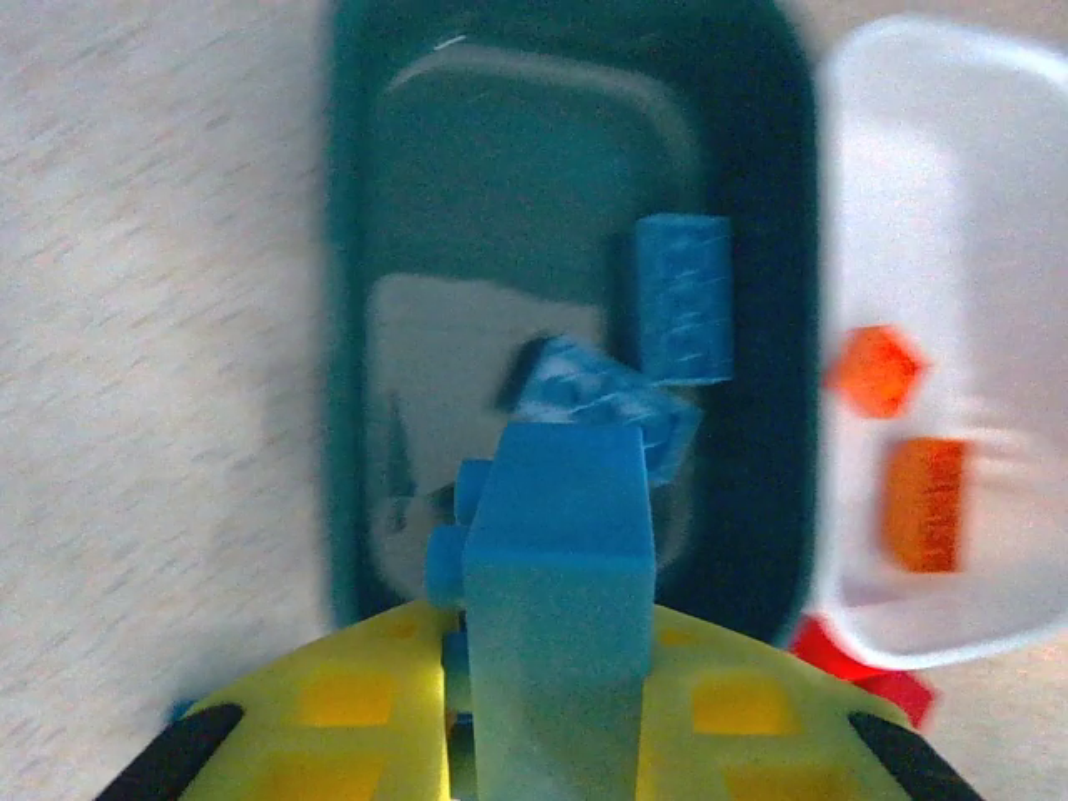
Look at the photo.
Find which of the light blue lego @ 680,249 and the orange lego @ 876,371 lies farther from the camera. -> the orange lego
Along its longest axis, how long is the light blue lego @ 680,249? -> 66 millimeters
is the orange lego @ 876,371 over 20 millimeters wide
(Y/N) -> Y
